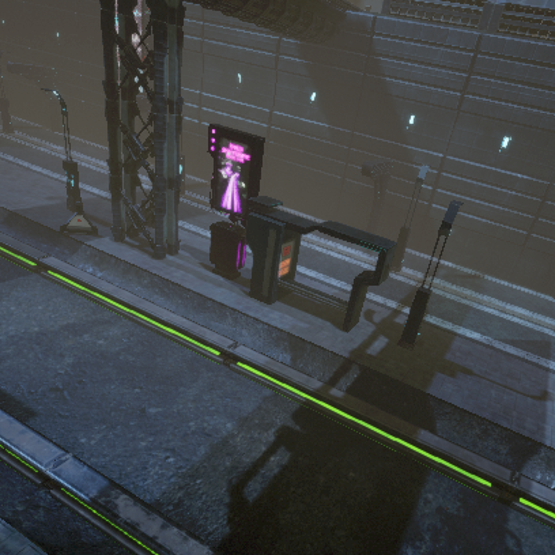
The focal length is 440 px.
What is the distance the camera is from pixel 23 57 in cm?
4268

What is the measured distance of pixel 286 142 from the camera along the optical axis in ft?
101

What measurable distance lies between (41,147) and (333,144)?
22503 mm

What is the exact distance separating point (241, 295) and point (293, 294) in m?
2.33

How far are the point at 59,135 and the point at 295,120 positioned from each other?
896 inches

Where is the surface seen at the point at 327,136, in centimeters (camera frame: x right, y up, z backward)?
(340, 881, -2900)

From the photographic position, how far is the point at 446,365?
51.2 ft

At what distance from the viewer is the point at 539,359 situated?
55.4 ft

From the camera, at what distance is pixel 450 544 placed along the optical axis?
9881mm

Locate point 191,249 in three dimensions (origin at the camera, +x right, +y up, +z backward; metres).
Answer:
(-4.08, 1.20, -22.45)

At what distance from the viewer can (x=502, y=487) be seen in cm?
1137

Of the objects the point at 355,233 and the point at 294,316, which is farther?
the point at 294,316

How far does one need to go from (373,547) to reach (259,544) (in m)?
2.77

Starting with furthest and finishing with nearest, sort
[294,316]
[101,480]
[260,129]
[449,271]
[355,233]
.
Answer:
[260,129], [449,271], [294,316], [355,233], [101,480]

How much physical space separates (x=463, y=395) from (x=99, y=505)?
1124cm

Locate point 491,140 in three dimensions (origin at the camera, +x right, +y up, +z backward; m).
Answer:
(11.98, 7.46, -23.90)

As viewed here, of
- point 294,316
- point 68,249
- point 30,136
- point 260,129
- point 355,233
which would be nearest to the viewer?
point 355,233

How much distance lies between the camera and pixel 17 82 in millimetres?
43819

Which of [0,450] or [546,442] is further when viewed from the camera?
[546,442]

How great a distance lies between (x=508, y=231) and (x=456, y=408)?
48.9ft

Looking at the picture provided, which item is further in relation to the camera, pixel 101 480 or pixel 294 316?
pixel 294 316

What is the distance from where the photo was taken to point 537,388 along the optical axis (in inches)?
587

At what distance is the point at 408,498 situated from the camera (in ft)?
36.4
